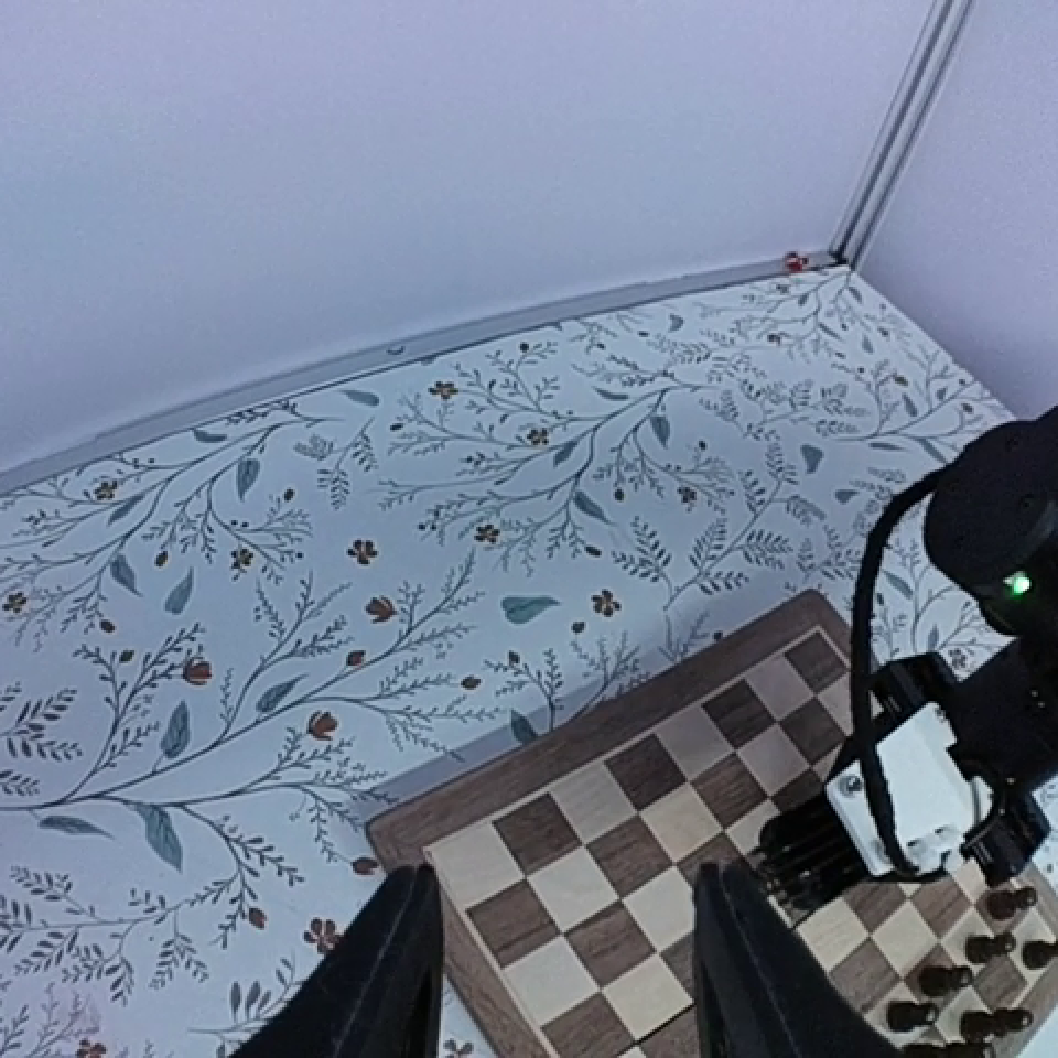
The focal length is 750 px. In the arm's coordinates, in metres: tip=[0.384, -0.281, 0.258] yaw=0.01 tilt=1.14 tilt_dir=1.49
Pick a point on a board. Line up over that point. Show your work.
Board: pixel (565, 849)
Spot straight below the gripper: (463, 991)
Error right in the image ≈ 0.043 m
Error up in the image ≈ 0.066 m
Image right, in the arm's axes = (cos(yaw), sin(yaw)) = (cos(0.01), sin(0.01)) = (1.000, 0.010)
Image up, in the arm's axes = (-sin(yaw), cos(yaw)) = (-0.010, 1.000)
Move = error right * image right + error up * image up = 0.043 * (1.000, 0.010) + 0.066 * (-0.010, 1.000) = (0.042, 0.066) m
Target = tip + move = (0.384, -0.281) + (0.042, 0.066) = (0.426, -0.215) m
Length of the move = sqrt(0.042^2 + 0.066^2) = 0.078 m
Lined up already (within 0.02 m)? 0.078 >= 0.02, so no
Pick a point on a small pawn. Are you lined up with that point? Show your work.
Small pawn: pixel (1041, 953)
Spot straight below the gripper: (463, 991)
Error right in the image ≈ 0.293 m
Error up in the image ≈ -0.008 m, ignoring height (the point only appears above the landing spot because of the viewpoint)
Image right, in the arm's axes = (cos(yaw), sin(yaw)) = (cos(0.01), sin(0.01)) = (1.000, 0.010)
Image up, in the arm's axes = (-sin(yaw), cos(yaw)) = (-0.010, 1.000)
Move = error right * image right + error up * image up = 0.293 * (1.000, 0.010) + (-0.008) * (-0.010, 1.000) = (0.293, -0.005) m
Target = tip + move = (0.384, -0.281) + (0.293, -0.005) = (0.677, -0.286) m
Length of the move = sqrt(0.293^2 + (-0.005)^2) = 0.293 m
Lined up (within 0.02 m)? 0.293 >= 0.02, so no
